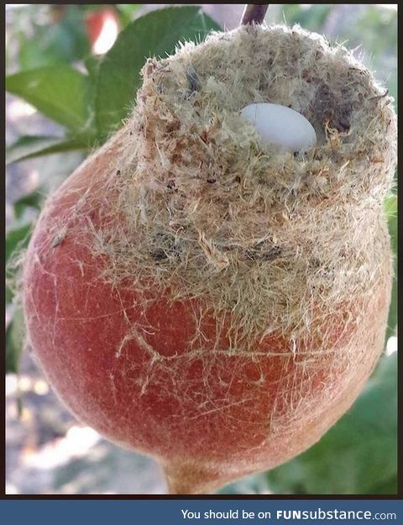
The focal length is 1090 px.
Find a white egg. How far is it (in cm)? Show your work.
Position in the image: (281, 126)
Edge pixels: (243, 107), (316, 143)
Apparent size = sqrt((316 - 243)^2 + (143 - 107)^2) = 81 px
Actual size: about 1.3 cm
Distance from the camera = focal length * actual size / apparent size = 1090 * 1.3 / 81 = 17.5 cm
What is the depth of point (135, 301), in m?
0.172
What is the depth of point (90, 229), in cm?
17.6
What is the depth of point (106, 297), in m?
0.173
